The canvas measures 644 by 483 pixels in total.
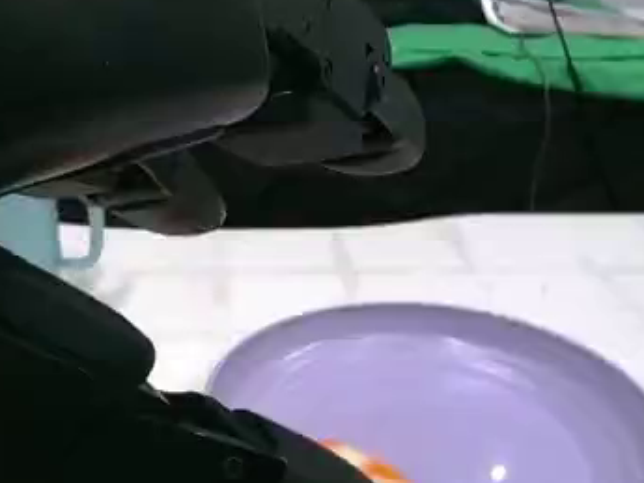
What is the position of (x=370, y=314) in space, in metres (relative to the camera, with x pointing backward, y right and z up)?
(-0.403, 0.026, -0.040)

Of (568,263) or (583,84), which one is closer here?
(568,263)

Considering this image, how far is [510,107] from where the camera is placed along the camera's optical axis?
34.22 inches

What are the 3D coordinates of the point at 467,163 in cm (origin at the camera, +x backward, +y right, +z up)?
(-88.6, 17.0, 9.1)

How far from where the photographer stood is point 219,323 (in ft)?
1.449

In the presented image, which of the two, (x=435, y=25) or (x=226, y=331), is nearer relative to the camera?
(x=226, y=331)

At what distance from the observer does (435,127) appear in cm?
87.1

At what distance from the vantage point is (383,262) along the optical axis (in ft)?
1.768

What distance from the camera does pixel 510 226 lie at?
0.623m

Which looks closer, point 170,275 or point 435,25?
point 170,275

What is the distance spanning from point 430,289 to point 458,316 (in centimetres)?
9.5

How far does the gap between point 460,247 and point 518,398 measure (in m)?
0.221

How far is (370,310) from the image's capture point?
0.404 m

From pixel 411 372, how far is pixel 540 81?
57.8 cm

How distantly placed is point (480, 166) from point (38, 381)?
83.9cm

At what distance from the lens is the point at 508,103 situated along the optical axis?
0.867 m

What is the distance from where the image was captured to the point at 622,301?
1.610 feet

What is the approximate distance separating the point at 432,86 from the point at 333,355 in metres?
0.540

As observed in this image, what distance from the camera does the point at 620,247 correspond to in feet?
1.917

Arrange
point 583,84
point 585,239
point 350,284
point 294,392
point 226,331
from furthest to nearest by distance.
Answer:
1. point 583,84
2. point 585,239
3. point 350,284
4. point 226,331
5. point 294,392

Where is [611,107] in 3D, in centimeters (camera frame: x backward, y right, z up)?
(-87.7, 33.2, 15.4)

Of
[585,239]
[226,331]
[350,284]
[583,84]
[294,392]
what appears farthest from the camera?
[583,84]

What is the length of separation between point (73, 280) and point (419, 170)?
0.493 meters
